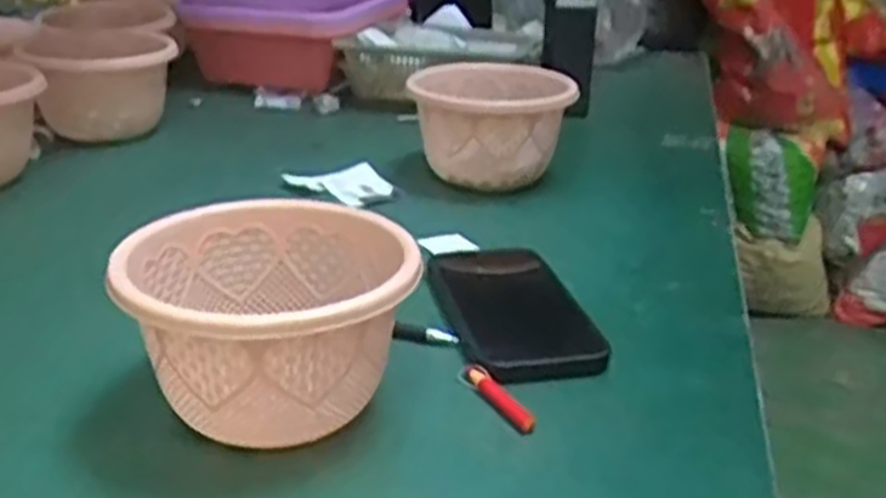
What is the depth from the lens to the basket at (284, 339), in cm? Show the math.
Edge pixels: (105, 271), (424, 269)
True span across the line of sight: about 16.5 cm
Apparent span = sqrt((424 - 105)^2 + (271 - 269)^2) = 319 px
Focal length: about 910 px
Depth = focal length * true span / apparent span = 910 * 16.5 / 319 = 47.1 cm
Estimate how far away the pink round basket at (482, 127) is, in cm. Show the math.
Edge pixels: (409, 94), (580, 94)
True span across the line of sight: about 15.9 cm
Apparent span = 580 - 409 = 171 px
Depth = focal length * true span / apparent span = 910 * 15.9 / 171 = 84.6 cm
